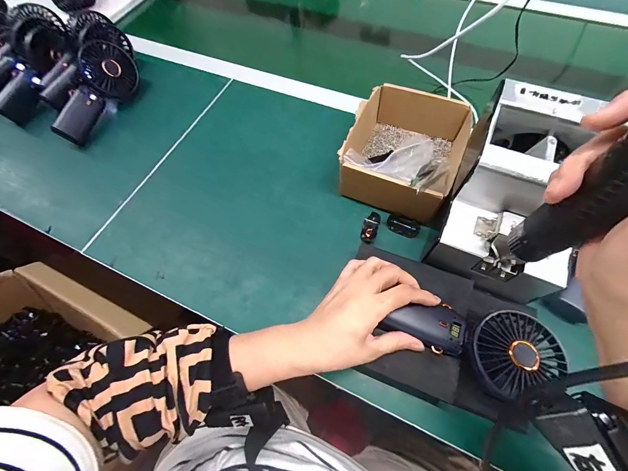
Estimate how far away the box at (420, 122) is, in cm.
43.2
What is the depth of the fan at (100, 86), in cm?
60.4
